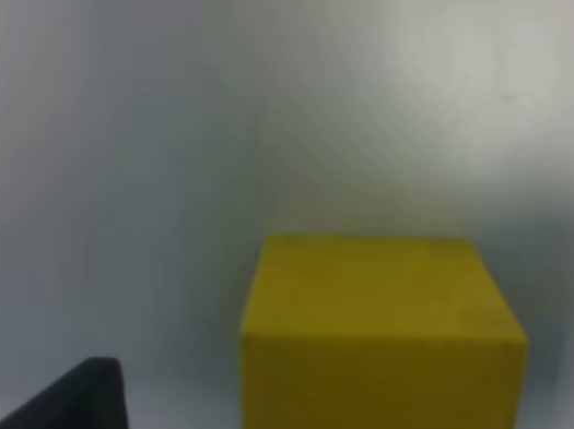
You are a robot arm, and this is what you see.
What left/right and up/down correction puts the yellow cube dead ahead of the jaws? -> The move is 0.0 in right and 0.8 in up.
Could you estimate how far the yellow cube is from the camera? -> Maybe 3.8 in.
